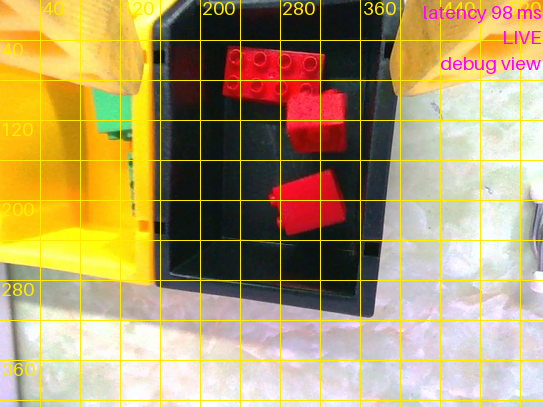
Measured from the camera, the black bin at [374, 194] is 15.5 cm away.
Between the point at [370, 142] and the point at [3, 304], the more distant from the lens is the point at [3, 304].
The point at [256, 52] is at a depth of 20.8 cm.
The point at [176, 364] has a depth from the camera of 28.7 cm.
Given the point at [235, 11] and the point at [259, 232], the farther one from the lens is the point at [259, 232].
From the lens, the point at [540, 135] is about 20.2 cm away.
